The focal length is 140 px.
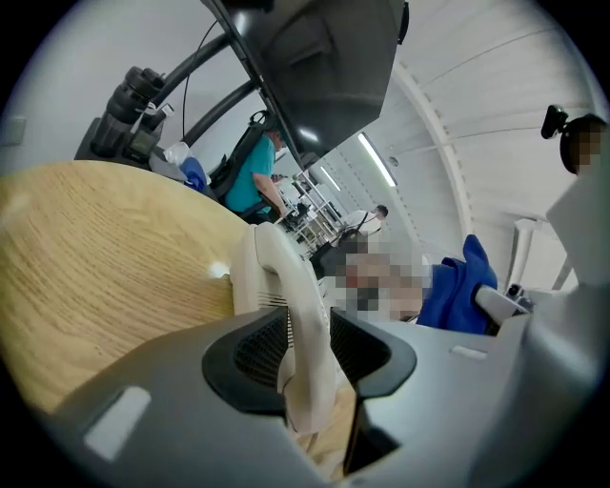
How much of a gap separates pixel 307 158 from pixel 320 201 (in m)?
3.946

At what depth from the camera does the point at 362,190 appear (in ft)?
14.284

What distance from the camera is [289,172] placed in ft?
9.432

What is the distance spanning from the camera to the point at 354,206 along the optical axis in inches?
181.77

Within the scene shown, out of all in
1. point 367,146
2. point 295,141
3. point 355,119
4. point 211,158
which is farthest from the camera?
point 367,146

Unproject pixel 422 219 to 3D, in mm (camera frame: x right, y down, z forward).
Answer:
(2703, -442, 2811)

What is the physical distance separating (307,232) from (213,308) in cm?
462.3

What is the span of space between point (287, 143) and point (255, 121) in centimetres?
43.8

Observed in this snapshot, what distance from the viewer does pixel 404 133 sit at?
1.735 metres

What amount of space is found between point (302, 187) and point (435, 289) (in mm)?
4804

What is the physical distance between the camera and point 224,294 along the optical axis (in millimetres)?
150

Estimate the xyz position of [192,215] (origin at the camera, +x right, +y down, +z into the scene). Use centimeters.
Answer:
(-18.1, -3.6, 19.0)

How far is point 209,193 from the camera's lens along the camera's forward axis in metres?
0.493

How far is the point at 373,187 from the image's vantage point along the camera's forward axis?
379.1 centimetres

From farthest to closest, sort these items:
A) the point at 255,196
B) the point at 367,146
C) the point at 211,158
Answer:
the point at 367,146 > the point at 211,158 > the point at 255,196

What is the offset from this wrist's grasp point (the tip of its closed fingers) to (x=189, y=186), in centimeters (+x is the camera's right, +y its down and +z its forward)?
(-38.0, -21.9, 25.5)

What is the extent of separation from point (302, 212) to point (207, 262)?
4.067 meters

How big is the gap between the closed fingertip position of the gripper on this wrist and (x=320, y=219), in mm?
4661

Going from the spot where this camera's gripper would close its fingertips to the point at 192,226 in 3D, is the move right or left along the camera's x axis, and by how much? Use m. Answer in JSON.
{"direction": "left", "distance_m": 0.175}

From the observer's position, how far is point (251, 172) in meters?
0.832

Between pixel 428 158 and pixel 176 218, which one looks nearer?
pixel 176 218

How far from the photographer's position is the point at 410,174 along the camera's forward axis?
7.518ft

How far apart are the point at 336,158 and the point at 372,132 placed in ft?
6.617

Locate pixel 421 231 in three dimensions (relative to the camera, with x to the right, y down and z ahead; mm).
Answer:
(2920, -189, 3085)

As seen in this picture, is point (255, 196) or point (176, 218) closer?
point (176, 218)

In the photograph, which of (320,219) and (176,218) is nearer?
(176,218)

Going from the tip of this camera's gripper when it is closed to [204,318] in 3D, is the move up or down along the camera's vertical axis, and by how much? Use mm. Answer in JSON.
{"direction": "down", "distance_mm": 23}
